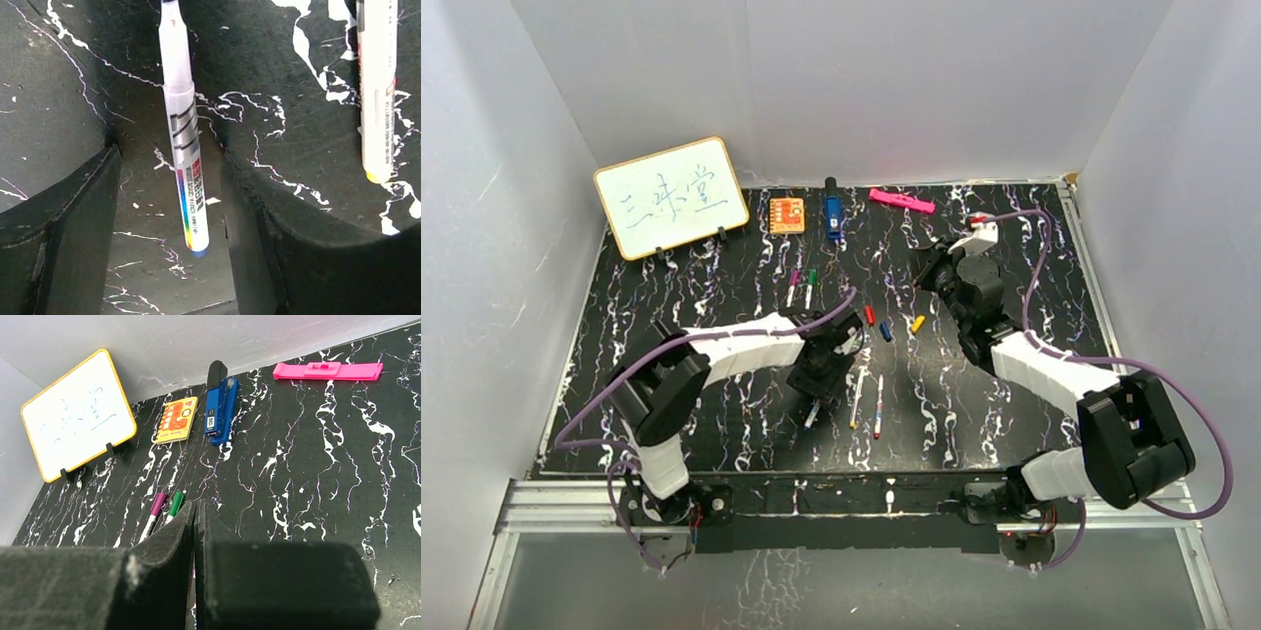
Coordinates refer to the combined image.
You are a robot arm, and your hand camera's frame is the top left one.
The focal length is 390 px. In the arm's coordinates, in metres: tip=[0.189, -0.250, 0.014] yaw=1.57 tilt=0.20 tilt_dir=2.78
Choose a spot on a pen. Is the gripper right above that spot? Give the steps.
Pen: pixel (182, 158)
Where the gripper would land: (168, 150)
Gap right in the picture ≈ 0.004 m
Gap up in the picture ≈ 0.007 m, after correcting for the viewing angle (in raw pixels, the point is below the landing spot)
Picture right, in the arm's axes = (cos(yaw), sin(yaw)) = (cos(1.57), sin(1.57)) = (0.001, 1.000)
Picture up, in the arm's axes = (-sin(yaw), cos(yaw)) = (-1.000, 0.001)
Move = gap right × picture right + gap up × picture up = 0.004 × (0.001, 1.000) + 0.007 × (-1.000, 0.001) = (-0.007, 0.004) m
New position = tip + move = (0.189, -0.250) + (-0.007, 0.004) = (0.182, -0.246) m
Length of the move = √((-0.007)² + 0.004²) = 0.008 m
Lined up (within 0.02 m)? 0.008 < 0.02, so yes
